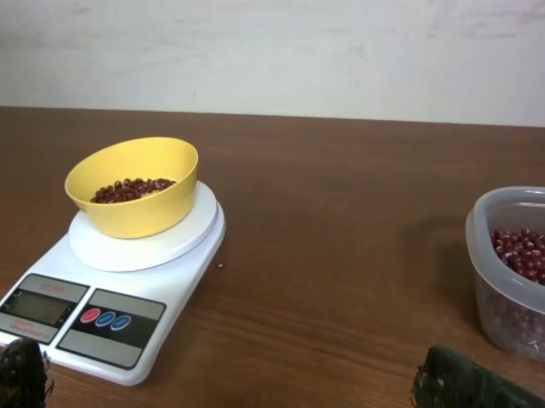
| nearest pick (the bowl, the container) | container |
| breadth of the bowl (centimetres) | 11.5 |
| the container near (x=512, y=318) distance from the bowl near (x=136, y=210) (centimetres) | 26.6 |
